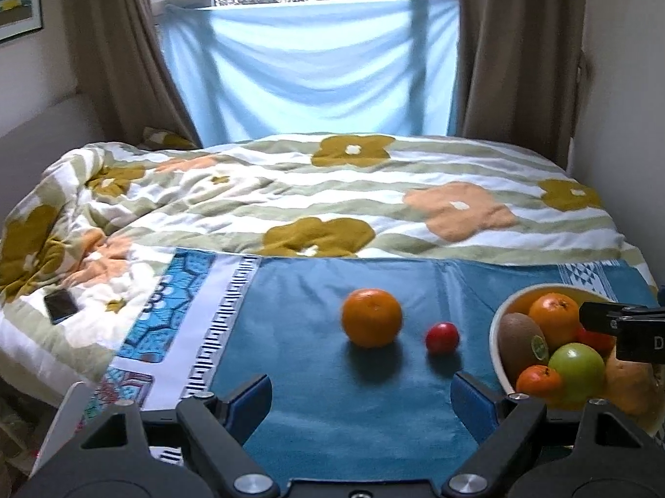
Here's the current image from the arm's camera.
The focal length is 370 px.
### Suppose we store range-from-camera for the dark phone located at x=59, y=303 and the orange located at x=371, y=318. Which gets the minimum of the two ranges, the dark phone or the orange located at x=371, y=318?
The orange

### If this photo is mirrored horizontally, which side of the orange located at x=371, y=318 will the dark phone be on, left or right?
Right

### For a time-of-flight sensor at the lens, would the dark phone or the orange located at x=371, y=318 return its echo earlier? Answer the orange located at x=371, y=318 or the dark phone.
The orange

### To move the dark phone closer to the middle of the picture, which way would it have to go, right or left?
Right

